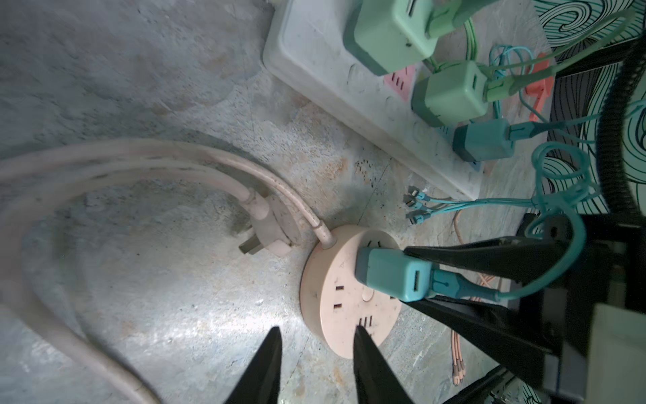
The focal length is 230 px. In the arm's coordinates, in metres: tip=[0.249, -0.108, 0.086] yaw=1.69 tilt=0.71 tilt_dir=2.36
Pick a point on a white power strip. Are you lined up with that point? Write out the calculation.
White power strip: at (315, 70)
Where the gripper would land if lowered vertically: (252, 280)
Offset right in the picture ≈ 0.031 m
Offset up in the picture ≈ 0.129 m
Picture right, in the arm's axes = (cos(yaw), sin(yaw)) = (cos(1.69), sin(1.69)) = (-0.119, 0.993)
Picture up, in the arm's axes = (-sin(yaw), cos(yaw)) = (-0.993, -0.119)
Move = offset right · picture right + offset up · picture up = 0.031 · (-0.119, 0.993) + 0.129 · (-0.993, -0.119) = (-0.132, 0.015) m
New position = tip + move = (0.249, -0.108) + (-0.132, 0.015) = (0.117, -0.093) m
Distance to move = √((-0.132)² + 0.015²) = 0.133 m
Lined up (within 0.02 m)? 0.133 ≥ 0.02, so no
